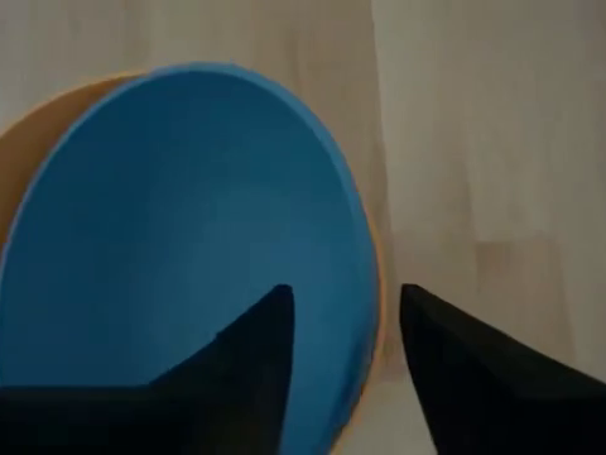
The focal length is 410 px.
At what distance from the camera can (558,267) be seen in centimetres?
20.9

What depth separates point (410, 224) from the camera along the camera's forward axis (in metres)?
0.22

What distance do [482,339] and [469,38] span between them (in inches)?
8.35

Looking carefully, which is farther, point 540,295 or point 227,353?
point 540,295

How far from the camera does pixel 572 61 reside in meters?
0.22

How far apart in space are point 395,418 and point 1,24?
0.32 meters

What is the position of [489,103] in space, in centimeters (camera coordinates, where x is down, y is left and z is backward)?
(-6.9, -10.3, -22.3)

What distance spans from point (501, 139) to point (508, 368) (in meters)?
0.19

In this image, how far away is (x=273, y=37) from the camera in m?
0.24

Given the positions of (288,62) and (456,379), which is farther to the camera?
(288,62)

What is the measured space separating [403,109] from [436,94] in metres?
0.02

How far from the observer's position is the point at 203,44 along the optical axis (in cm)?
24.0

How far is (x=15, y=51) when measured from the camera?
24.9 centimetres

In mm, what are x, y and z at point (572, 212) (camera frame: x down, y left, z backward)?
(-8, -144, -212)

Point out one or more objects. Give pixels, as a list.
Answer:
- blue bowl (171, 228)

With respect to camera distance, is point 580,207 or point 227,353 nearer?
point 227,353

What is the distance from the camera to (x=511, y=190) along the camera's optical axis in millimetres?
216

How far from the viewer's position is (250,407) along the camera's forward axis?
0.06 meters
